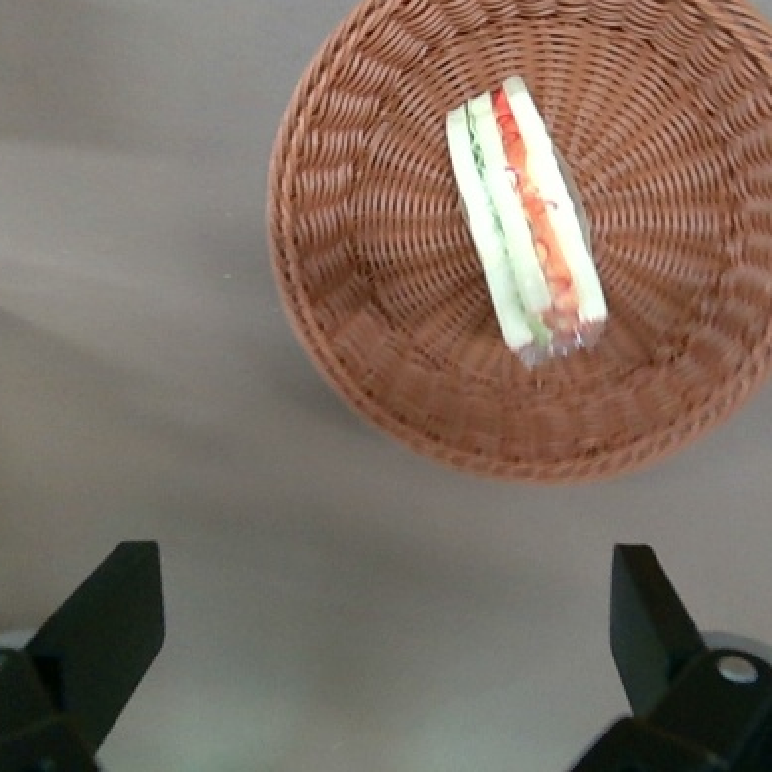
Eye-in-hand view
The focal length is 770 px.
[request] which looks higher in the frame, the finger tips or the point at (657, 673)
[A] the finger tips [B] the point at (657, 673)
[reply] [A]
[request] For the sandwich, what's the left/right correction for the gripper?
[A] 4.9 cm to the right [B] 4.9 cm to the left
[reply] [A]
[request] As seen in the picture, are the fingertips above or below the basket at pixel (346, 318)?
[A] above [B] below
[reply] [B]
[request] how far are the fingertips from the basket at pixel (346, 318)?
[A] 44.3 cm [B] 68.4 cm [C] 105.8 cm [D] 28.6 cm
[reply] [D]
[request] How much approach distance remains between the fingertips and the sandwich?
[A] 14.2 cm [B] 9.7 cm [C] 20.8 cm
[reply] [C]
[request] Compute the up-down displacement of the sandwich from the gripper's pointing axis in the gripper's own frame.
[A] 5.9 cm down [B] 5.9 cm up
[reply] [B]
